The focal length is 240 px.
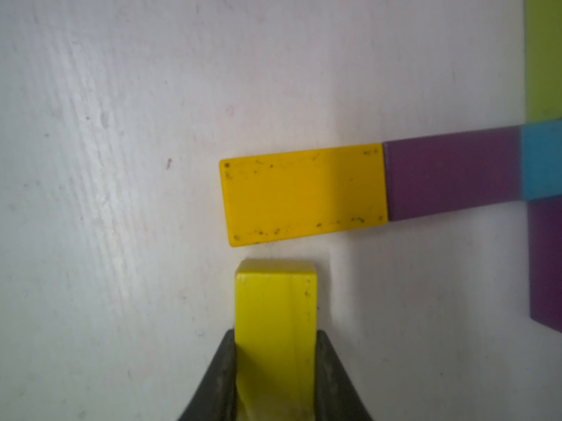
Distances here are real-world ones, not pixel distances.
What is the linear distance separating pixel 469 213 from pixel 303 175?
0.283ft

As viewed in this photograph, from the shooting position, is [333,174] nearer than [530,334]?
Yes

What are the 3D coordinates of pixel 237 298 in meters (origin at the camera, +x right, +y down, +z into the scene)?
(-0.015, 0.028, 0.081)

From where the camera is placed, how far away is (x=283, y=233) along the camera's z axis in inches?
3.35

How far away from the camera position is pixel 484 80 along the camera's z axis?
110mm

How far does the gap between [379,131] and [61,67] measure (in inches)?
4.78

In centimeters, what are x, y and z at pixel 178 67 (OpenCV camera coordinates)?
(-3.8, -4.9, 8.6)

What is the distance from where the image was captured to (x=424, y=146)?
9.2 centimetres

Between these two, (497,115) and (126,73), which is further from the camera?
(497,115)

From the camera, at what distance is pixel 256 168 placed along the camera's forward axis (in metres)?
0.081

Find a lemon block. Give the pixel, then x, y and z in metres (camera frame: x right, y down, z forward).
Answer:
(275, 309), at (-0.002, 0.032, 0.083)

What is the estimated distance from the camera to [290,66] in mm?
93

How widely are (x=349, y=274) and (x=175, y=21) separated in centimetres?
11.6

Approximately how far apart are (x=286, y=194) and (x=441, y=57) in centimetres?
9.1

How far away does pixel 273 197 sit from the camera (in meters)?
0.084

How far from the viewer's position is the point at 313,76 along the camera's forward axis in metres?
0.095

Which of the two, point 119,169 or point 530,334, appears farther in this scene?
point 530,334

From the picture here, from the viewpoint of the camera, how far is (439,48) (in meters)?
0.104
